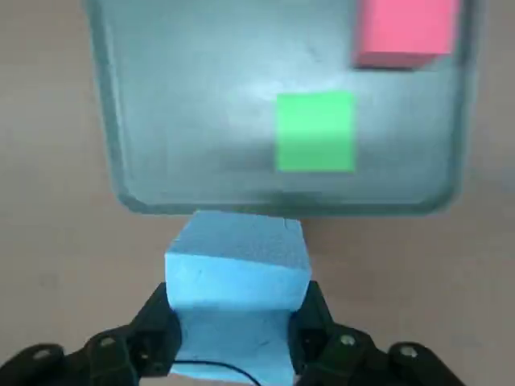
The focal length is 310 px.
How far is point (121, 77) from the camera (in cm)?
32.3
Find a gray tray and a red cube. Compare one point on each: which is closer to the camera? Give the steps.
Gray tray: at (193, 104), depth ~ 31.8 cm
Red cube: at (402, 32), depth ~ 22.3 cm
Compare the depths: 22.3 < 31.8
Closer to the camera: red cube
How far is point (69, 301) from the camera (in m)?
0.40
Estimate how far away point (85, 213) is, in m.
0.37
